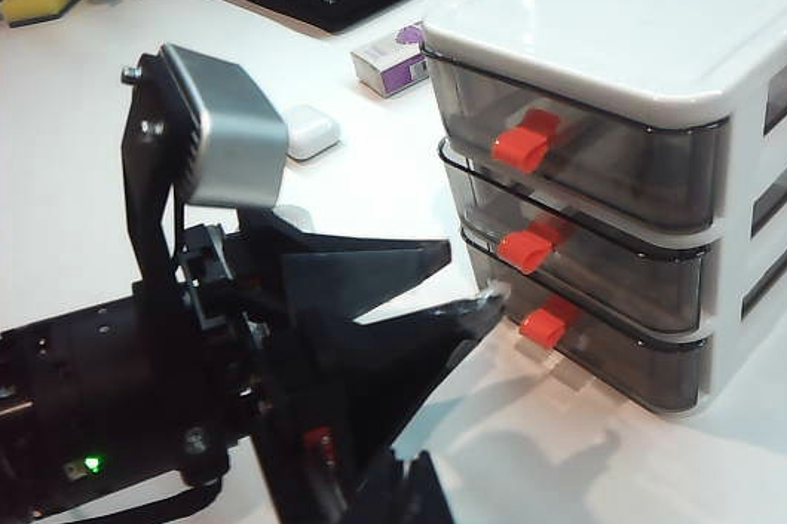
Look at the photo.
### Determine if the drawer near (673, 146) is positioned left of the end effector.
no

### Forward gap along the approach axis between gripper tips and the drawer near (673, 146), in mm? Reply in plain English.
About 125mm along the axis.

